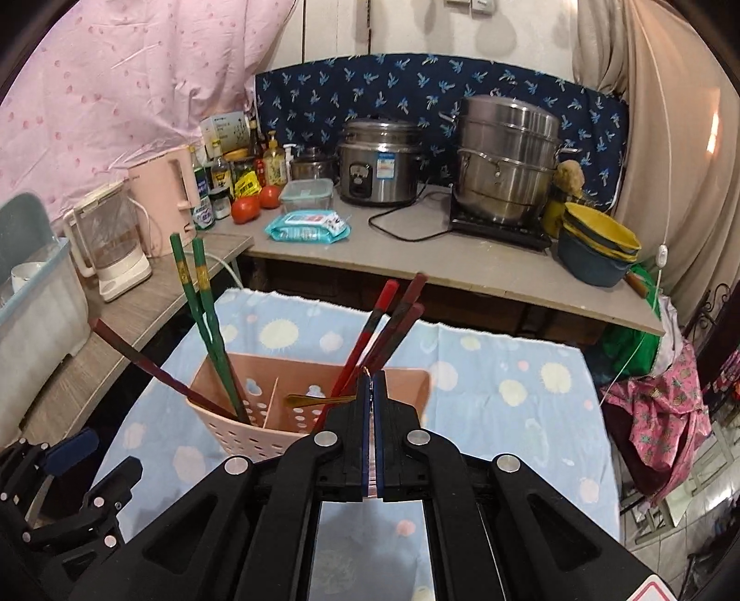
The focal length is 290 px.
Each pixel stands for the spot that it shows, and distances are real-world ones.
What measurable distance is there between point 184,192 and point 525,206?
2.769 feet

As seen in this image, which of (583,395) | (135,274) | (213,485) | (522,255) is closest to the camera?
(213,485)

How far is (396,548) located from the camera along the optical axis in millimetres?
211

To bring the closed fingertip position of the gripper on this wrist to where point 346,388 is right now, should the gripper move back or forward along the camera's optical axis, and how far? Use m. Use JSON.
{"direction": "forward", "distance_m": 0.080}

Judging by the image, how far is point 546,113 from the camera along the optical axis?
46.5cm

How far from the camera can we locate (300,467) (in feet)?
0.212

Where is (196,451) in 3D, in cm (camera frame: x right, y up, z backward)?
(-21.4, -17.1, -27.0)

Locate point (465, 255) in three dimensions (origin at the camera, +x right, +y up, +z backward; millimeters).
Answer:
(212, 125, -615)

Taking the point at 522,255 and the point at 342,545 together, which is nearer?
the point at 342,545

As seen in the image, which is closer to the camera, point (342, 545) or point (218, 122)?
point (342, 545)

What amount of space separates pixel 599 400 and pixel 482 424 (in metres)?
0.682

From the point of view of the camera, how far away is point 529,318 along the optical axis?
687mm

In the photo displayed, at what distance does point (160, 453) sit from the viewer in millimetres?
256

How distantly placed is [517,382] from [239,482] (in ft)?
1.352

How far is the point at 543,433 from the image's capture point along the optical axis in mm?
311

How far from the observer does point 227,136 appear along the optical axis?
2.791 feet

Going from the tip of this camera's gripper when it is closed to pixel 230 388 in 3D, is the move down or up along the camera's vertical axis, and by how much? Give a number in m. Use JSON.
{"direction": "down", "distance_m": 0.030}

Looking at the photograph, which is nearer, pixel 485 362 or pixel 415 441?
pixel 415 441

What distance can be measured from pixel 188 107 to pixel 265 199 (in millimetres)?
490

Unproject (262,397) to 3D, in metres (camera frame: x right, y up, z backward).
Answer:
(-0.102, -0.081, -0.245)

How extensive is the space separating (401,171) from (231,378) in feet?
2.379

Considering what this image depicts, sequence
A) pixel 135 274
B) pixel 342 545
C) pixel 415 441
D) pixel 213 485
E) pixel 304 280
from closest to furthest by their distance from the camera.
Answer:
pixel 213 485, pixel 415 441, pixel 342 545, pixel 135 274, pixel 304 280

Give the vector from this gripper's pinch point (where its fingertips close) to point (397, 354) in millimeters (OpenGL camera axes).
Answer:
(36, -28, -286)

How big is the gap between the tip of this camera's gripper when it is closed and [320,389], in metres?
0.121

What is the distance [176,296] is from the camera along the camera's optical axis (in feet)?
1.426

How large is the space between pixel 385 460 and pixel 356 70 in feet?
3.712

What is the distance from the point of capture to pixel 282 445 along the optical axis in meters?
0.179
